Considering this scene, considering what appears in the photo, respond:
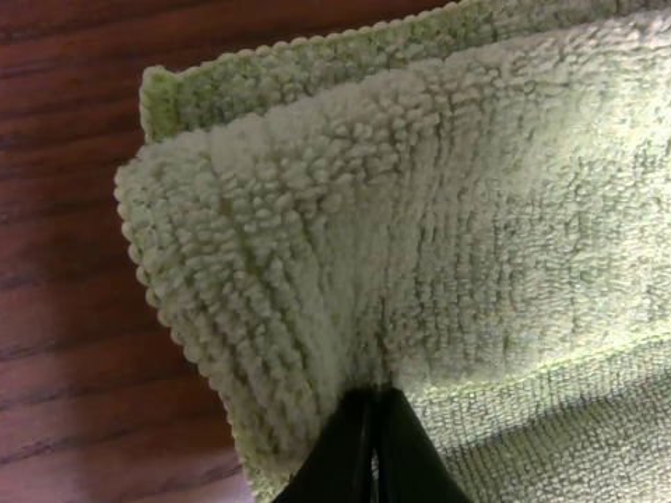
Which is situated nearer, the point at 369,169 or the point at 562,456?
the point at 369,169

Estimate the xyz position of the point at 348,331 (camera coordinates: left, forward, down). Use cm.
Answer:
(-0.2, 8.1, 1.4)

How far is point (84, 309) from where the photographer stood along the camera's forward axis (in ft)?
0.276

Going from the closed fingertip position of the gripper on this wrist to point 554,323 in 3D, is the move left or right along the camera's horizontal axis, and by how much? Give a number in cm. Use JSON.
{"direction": "right", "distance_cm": 3.7}

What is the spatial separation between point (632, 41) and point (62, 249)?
105 millimetres

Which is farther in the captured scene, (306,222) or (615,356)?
(615,356)

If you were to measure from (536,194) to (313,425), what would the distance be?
0.189ft

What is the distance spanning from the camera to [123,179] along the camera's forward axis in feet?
0.236

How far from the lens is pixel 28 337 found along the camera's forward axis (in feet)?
0.274

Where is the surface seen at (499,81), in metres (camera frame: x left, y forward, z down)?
(-0.027, 0.073, -0.028)

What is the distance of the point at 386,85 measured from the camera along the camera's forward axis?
7.4 centimetres

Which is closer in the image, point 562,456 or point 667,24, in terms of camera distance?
point 667,24

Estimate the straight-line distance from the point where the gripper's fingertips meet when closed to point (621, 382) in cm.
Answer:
5.9

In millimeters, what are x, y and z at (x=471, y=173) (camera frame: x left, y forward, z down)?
(-23, 76, -13)

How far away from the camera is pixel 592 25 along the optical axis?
0.076m

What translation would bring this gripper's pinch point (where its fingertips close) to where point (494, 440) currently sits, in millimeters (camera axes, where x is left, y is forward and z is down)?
(-28, 2, 8)

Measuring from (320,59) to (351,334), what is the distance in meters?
0.048

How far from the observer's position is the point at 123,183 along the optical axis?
0.236 feet

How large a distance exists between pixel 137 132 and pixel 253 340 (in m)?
0.041

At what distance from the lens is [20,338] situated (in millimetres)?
83

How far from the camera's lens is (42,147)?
0.079 m

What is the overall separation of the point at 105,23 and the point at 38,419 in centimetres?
7.1

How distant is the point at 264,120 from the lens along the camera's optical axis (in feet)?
0.245

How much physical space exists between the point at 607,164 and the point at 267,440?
0.263 feet
